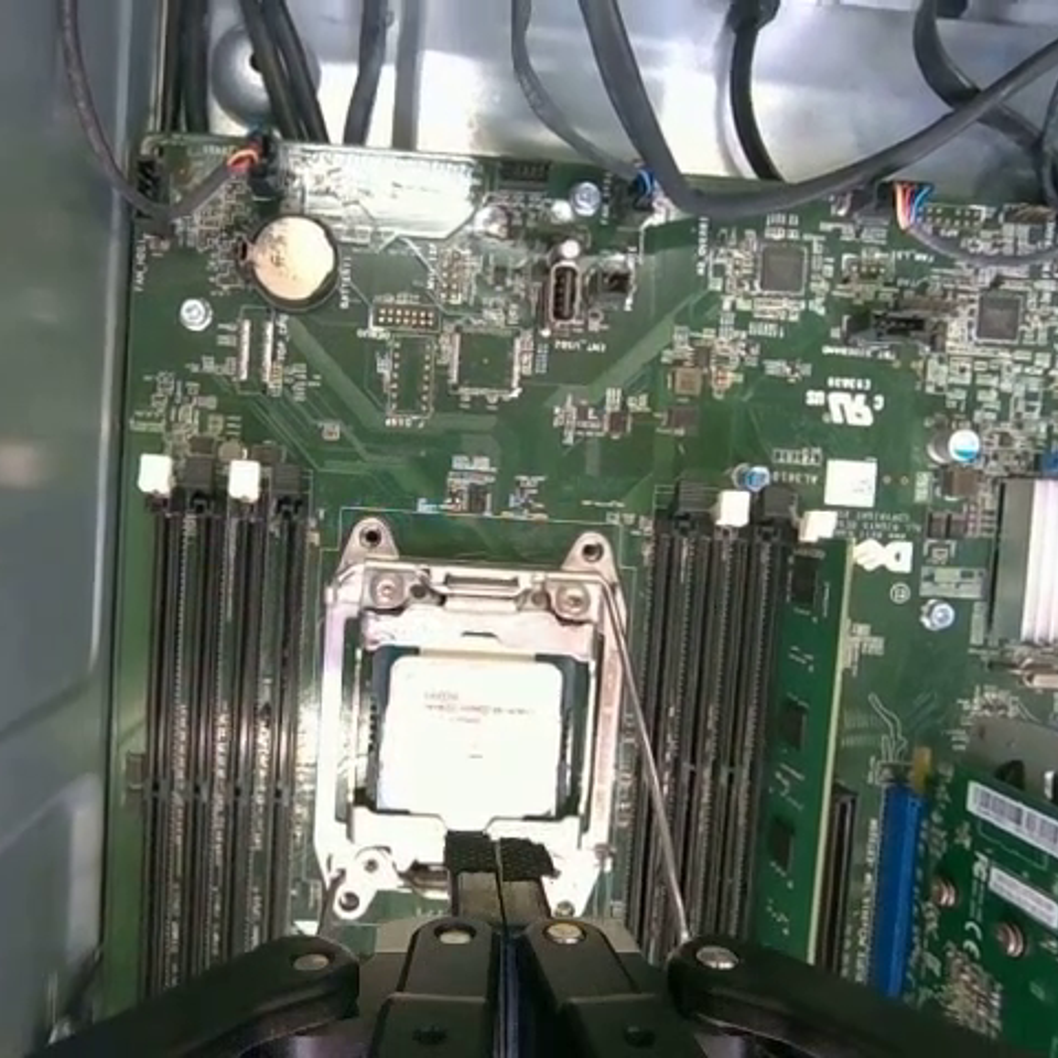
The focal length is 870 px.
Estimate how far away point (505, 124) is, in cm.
23.2
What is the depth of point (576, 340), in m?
0.222
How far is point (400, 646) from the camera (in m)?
0.218
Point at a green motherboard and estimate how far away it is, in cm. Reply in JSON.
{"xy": [426, 369], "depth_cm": 22.1}
